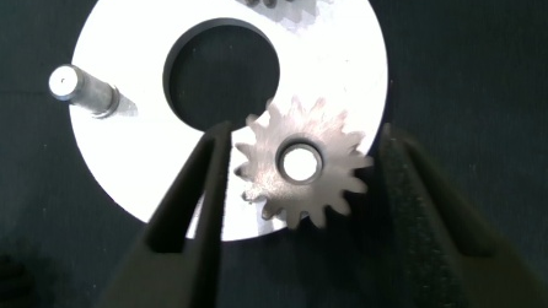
The vector from the spot at pixel (385, 293) to the small silver-grey metal spur gear near (301, 163) has a length of 6.9 centimeters.
For the small silver-grey metal spur gear near (301, 163) versus the flat white round disc near (353, 31), the deeper object is the flat white round disc.
The z-distance from the camera to the spot at pixel (288, 71) is 16.7 centimeters.
Relative to the camera, the spot at pixel (188, 43) sits at a depth of 18.1 centimeters.
The distance from the camera to the spot at pixel (367, 123) is 16.0 centimeters.
The depth of the spot at pixel (369, 4) is 16.7 centimeters.
The picture puts the spot at pixel (31, 3) at a depth of 19.3 centimeters.
From the viewpoint of this photo, the spot at pixel (243, 17) is 17.3 centimeters away.
